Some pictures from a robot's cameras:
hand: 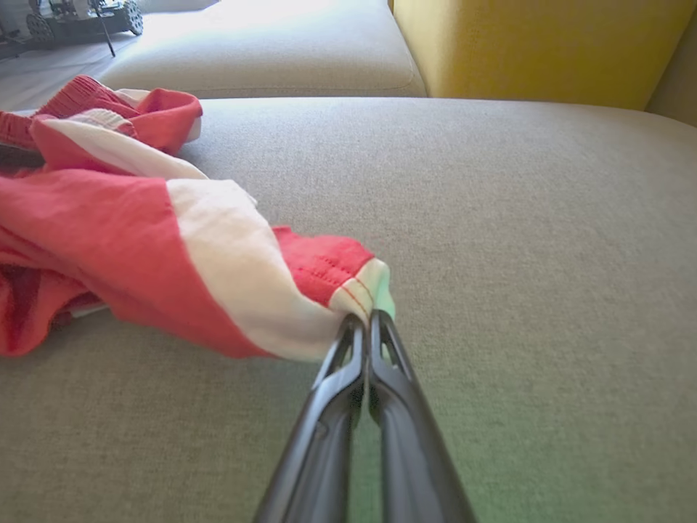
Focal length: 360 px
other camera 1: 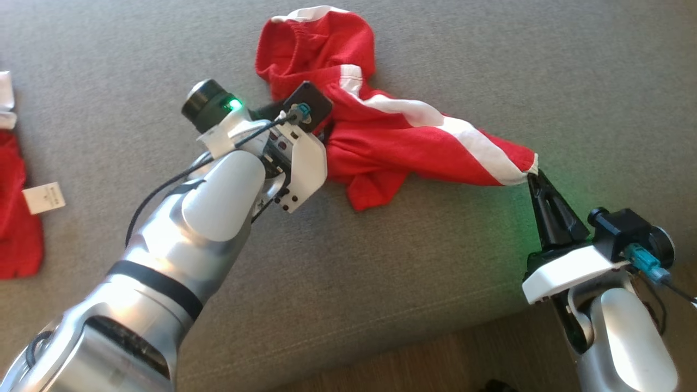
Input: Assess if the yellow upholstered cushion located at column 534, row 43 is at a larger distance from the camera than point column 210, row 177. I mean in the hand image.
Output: Yes.
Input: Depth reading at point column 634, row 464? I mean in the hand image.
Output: 11.9 cm.
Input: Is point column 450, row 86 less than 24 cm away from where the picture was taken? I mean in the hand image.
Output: No.
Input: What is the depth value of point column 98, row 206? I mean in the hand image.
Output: 13.1 cm.
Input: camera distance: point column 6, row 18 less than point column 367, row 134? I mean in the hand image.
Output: No.
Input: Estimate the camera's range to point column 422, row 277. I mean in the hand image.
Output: 18.0 cm.
